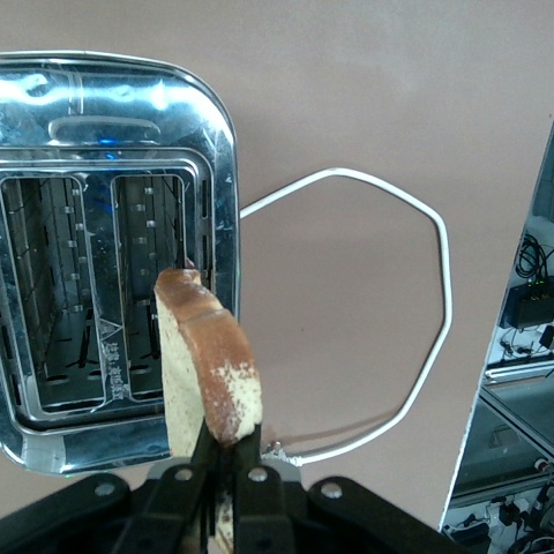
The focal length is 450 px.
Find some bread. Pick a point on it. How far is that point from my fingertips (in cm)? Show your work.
Where the fingertips would meet: at (234, 441), depth: about 16.4 cm
Bread: at (208, 366), depth: about 13.3 cm
Ahead = object depth - fingertip depth = 13.3 - 16.4 = -3.1 cm
Right of the fingertips: about -0.6 cm
Down from the fingertips: about -3.4 cm
Total distance = sqrt(ahead^2 + right^2 + down^2) = sqrt((-3.1)^2 + (-0.6)^2 + (-3.4)^2) = 4.6 cm
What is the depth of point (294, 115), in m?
0.421
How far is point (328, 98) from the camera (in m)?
0.424
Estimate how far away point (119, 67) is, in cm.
21.2
